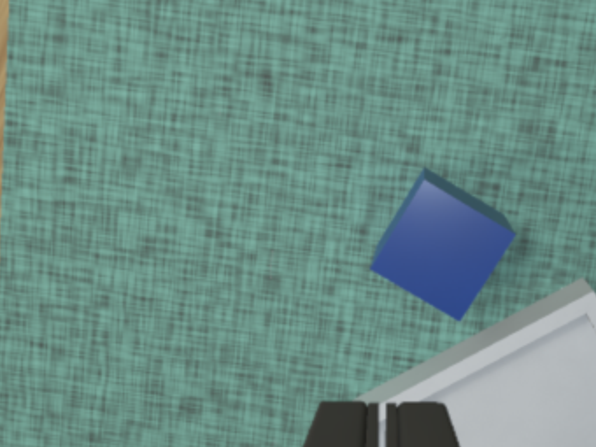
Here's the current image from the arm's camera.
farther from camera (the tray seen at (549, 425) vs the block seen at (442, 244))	The tray
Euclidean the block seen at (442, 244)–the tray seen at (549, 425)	4 inches
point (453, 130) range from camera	10 inches
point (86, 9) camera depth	11 inches
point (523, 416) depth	11 inches
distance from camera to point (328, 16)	10 inches
